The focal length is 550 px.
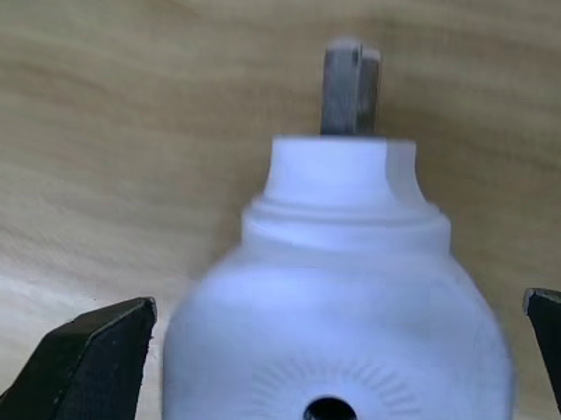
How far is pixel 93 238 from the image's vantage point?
134 millimetres

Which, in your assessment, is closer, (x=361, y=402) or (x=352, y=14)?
(x=361, y=402)

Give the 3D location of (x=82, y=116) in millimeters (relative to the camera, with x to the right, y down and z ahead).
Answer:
(-46, -22, 131)

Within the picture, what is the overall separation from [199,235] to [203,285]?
1.63 inches

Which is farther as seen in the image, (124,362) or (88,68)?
(88,68)

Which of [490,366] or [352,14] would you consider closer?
[490,366]

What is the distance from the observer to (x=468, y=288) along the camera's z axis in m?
0.083

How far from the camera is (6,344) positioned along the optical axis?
0.462ft

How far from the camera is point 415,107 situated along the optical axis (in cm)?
11.7

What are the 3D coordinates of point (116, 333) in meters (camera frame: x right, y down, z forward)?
(-0.025, 0.019, 0.082)

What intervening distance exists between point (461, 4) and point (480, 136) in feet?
0.090

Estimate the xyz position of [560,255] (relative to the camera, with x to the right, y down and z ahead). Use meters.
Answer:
(0.062, 0.010, 0.116)

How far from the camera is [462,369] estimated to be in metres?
0.078

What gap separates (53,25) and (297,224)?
0.270ft

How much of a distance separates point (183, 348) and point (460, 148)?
2.82 inches

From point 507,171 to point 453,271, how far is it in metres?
0.042

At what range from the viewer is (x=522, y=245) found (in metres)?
0.117

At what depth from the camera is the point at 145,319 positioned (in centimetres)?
9.5

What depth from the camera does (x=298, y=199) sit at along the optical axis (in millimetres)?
89

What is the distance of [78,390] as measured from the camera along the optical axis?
0.068 metres
